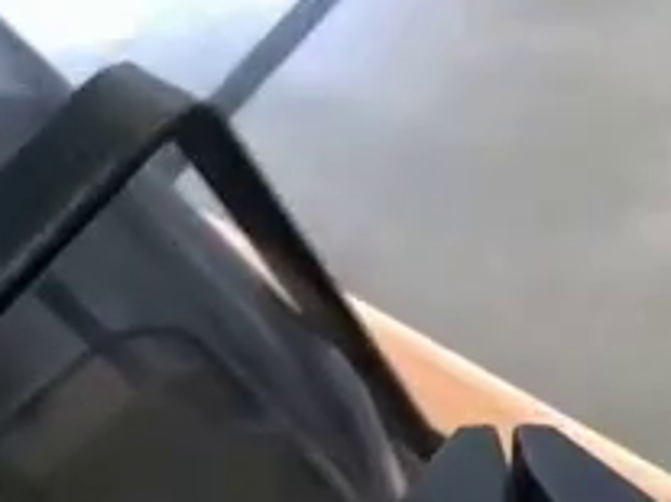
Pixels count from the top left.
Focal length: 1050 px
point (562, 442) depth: 10.0 cm
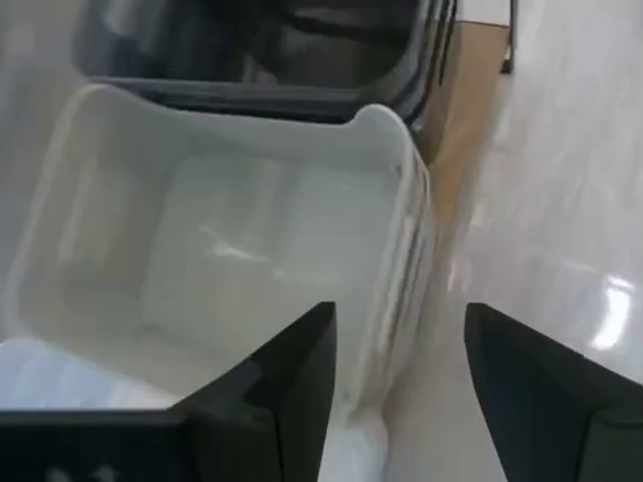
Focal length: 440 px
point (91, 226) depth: 29.9 cm
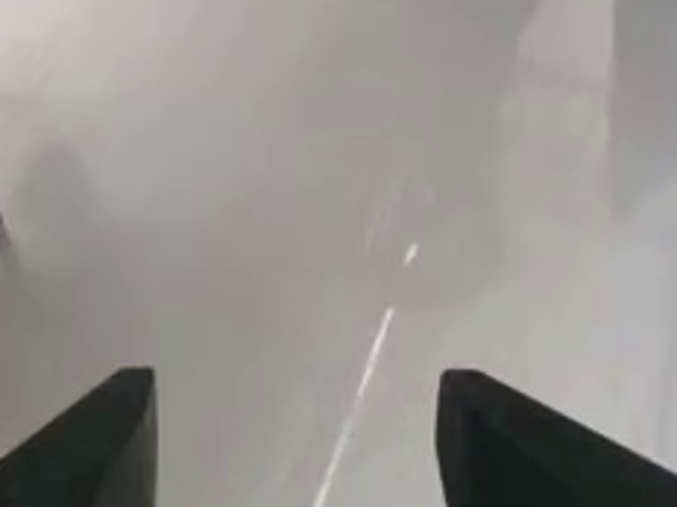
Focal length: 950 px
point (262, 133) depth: 43.6 cm
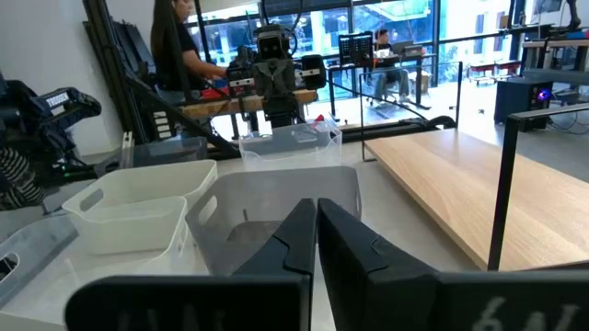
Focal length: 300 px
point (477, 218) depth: 33.9 cm
